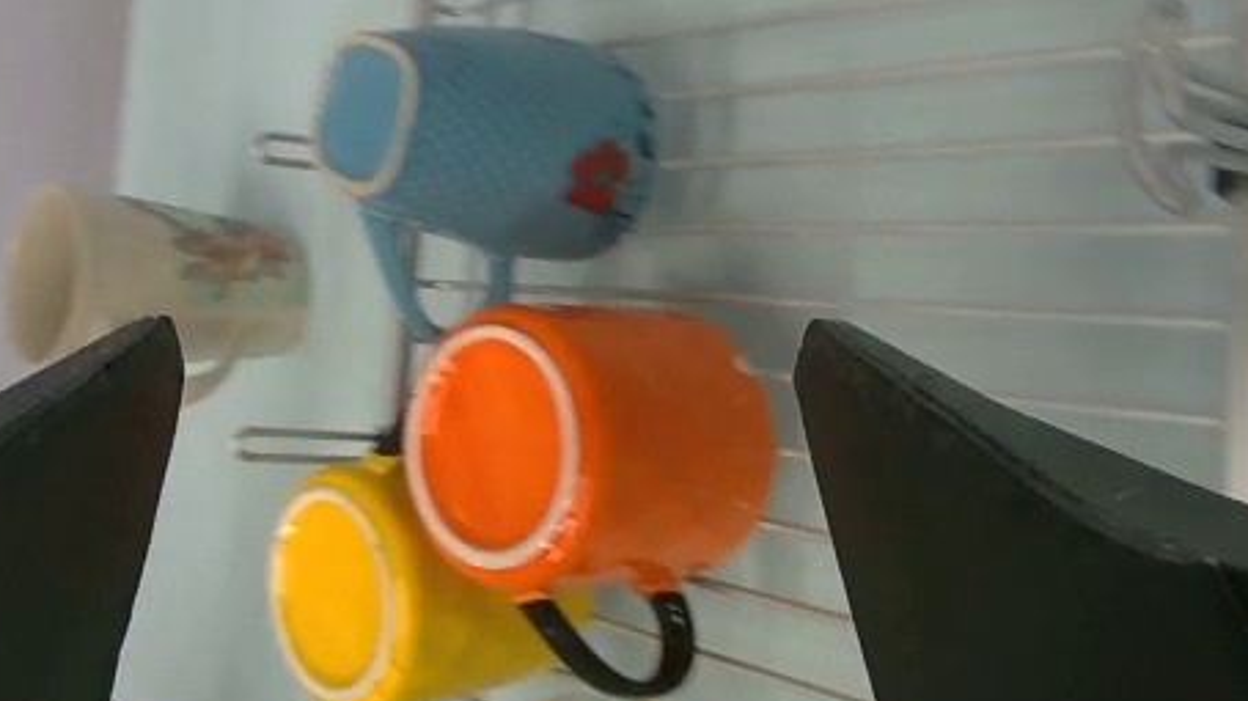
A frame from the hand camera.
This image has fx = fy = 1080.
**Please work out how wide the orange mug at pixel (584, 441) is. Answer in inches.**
About 4.4 in across.

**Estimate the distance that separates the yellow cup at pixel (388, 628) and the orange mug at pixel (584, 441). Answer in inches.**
Best guess: 4.0 in.

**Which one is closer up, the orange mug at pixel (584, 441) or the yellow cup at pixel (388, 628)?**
The orange mug sits closer.

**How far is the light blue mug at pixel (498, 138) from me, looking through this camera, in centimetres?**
Roughly 33.6 cm from the viewpoint.

